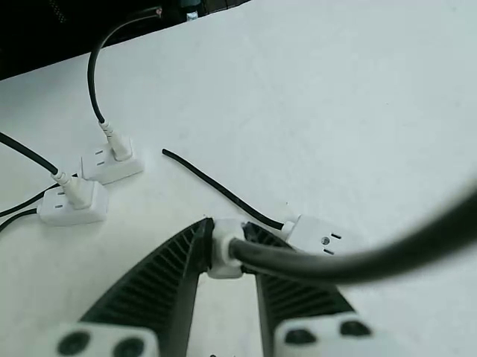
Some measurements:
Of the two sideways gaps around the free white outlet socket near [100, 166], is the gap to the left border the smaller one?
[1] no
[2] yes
2
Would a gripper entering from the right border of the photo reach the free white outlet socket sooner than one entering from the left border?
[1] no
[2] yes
1
